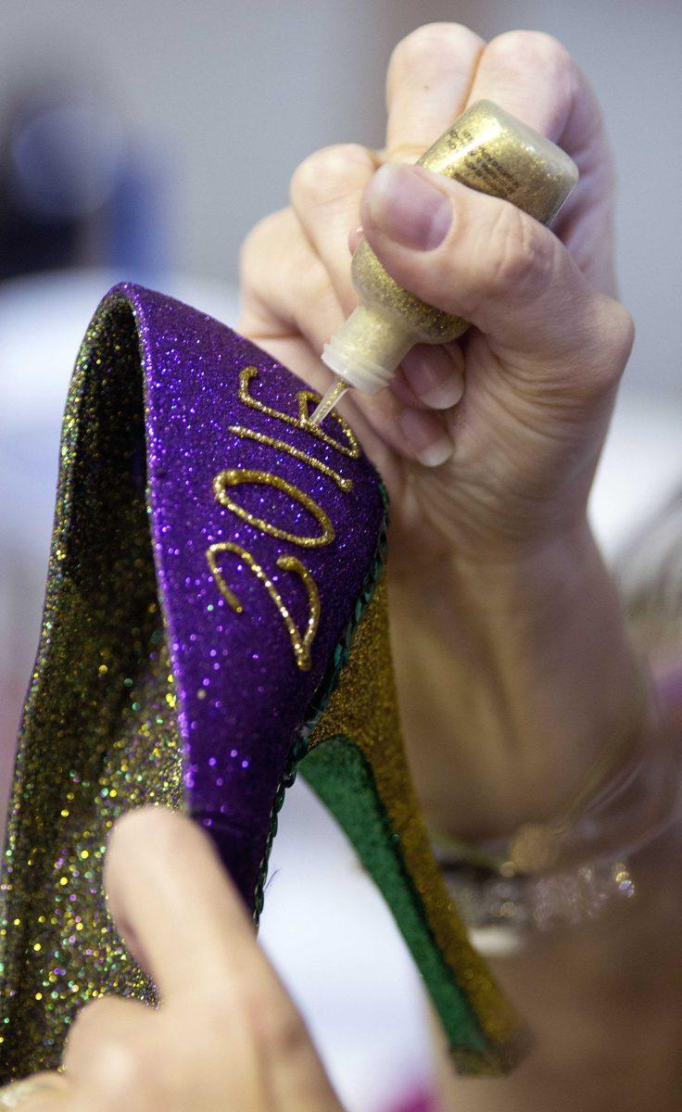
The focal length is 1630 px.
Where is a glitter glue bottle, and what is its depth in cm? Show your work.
Position in the image: (406, 313)
Edges: (312, 423), (528, 127)
Apparent span = √((528 - 312)² + (423 - 127)²) = 366 px
True span ≈ 7.4 cm
Depth = focal length · true span / apparent span = 1630 · 7.4 / 366 = 33.0 cm
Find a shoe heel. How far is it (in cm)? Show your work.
Position in the image: (403, 846)
Edges: (366, 606), (486, 1073)
Apparent span = √((486 - 366)² + (1073 - 606)²) = 482 px
True span ≈ 11.6 cm
Depth = focal length · true span / apparent span = 1630 · 11.6 / 482 = 39.2 cm
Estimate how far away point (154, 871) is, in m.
0.27
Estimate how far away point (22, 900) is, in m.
0.37
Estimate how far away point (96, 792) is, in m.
0.38
